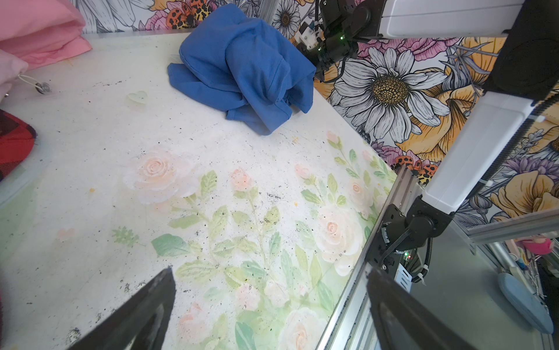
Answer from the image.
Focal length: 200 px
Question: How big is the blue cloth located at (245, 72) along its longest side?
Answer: Best guess, 33.0cm.

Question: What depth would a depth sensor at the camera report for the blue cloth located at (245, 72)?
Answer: Close to 41.9cm.

